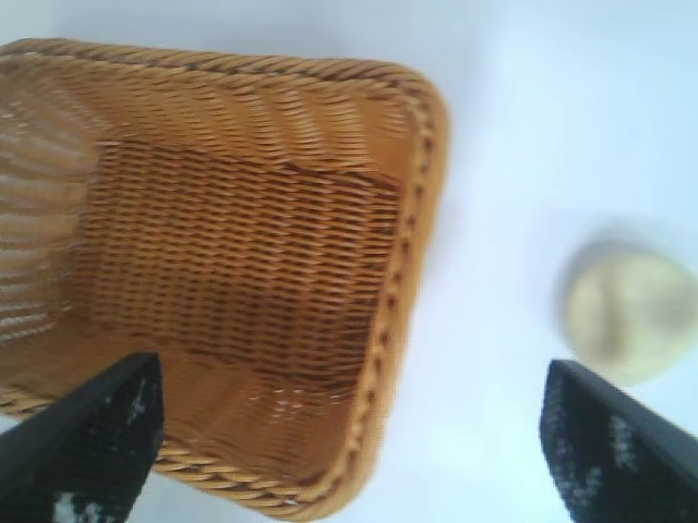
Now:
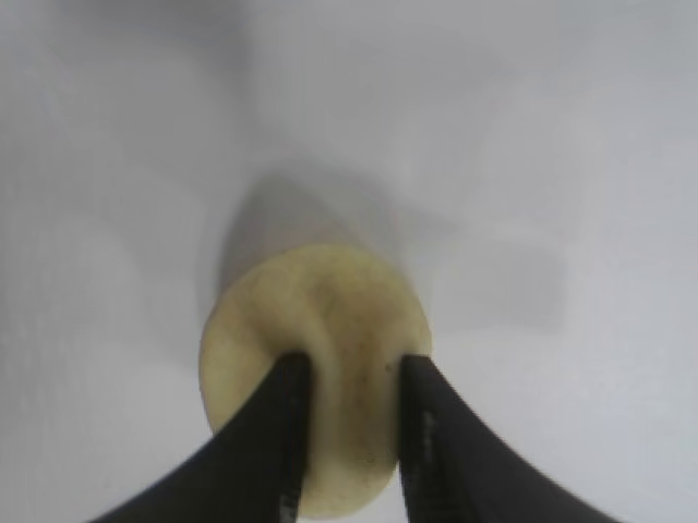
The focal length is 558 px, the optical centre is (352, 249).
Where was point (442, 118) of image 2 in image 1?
out of view
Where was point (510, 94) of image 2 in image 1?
out of view
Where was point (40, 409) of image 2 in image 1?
[462, 312]
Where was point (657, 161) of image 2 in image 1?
out of view
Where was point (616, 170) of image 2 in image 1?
out of view
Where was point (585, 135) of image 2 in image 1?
out of view
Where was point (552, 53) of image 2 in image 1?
out of view
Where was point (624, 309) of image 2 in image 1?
out of view
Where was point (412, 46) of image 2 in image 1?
out of view
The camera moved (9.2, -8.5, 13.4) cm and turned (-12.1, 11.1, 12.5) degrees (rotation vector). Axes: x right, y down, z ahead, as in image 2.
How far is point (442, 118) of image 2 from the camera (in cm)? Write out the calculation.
Same point in image 1: out of view, so can't triangulate
Depth by eye: about 14.8 cm
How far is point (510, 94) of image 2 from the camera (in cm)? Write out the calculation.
Same point in image 1: out of view, so can't triangulate
Depth by eye: about 14.5 cm
